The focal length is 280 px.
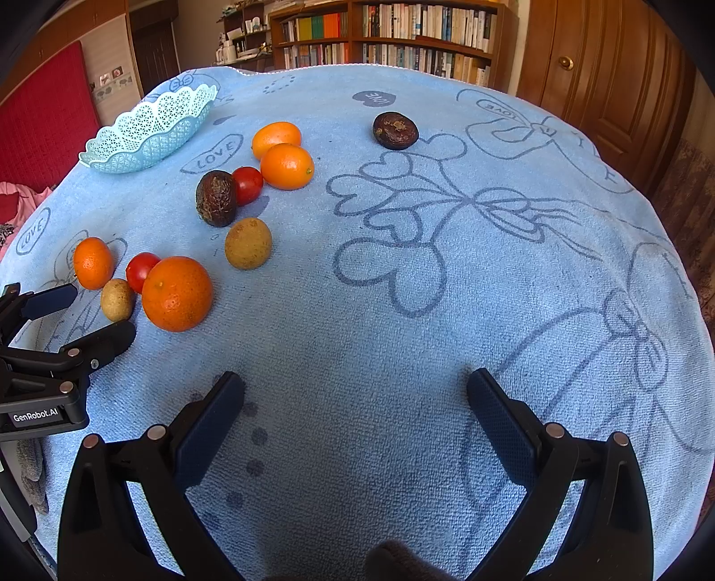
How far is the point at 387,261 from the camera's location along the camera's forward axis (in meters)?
0.148

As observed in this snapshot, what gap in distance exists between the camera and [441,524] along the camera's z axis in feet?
0.241

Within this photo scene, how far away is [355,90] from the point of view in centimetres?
34.1

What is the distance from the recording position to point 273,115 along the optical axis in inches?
11.34

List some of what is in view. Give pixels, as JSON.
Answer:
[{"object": "brown panelled door", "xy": [594, 76]}, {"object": "red panel", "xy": [40, 134]}, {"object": "wooden bookcase", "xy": [388, 40]}]

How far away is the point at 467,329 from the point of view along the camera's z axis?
0.402 feet

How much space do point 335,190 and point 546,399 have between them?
0.184m

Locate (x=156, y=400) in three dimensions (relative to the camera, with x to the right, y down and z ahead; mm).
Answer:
(-95, 51, 100)

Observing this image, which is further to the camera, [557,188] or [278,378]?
[557,188]

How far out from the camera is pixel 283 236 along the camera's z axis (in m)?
0.161

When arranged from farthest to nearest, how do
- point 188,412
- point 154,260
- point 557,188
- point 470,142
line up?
point 470,142
point 557,188
point 154,260
point 188,412

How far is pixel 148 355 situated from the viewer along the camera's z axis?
114mm

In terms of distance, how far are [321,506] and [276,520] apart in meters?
0.019

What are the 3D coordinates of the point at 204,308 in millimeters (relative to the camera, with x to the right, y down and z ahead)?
(-73, 6, 120)

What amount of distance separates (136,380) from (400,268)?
155 millimetres

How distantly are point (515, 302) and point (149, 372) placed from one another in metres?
0.196

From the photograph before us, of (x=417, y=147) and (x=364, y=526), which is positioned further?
(x=417, y=147)

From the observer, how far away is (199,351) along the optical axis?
0.117m
